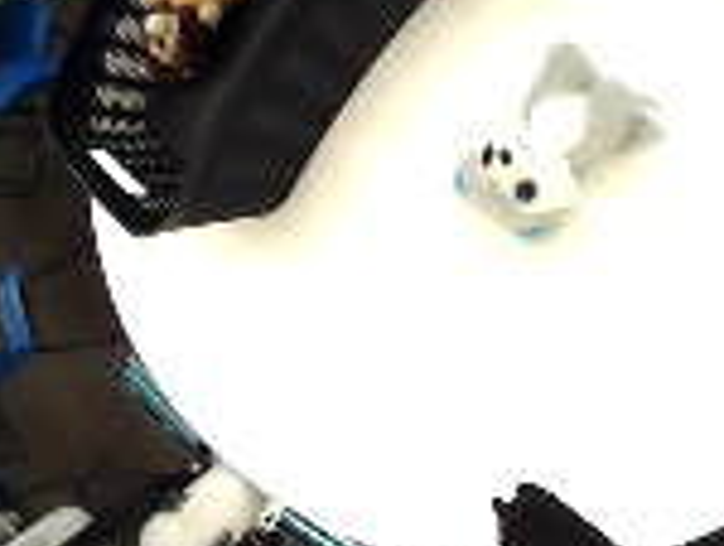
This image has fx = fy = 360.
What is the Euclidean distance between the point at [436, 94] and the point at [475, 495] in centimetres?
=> 38.4 cm
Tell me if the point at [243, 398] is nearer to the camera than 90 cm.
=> yes
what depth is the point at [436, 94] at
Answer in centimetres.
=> 30.0 cm
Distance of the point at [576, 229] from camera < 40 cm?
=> yes
